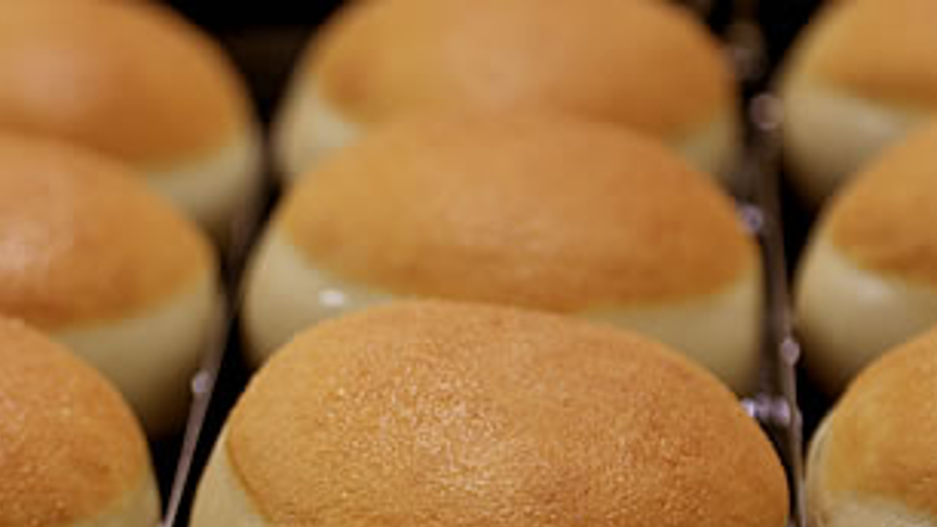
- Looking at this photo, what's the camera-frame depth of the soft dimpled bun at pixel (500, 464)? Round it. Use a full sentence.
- The range from the camera to the soft dimpled bun at pixel (500, 464) is 46 cm.
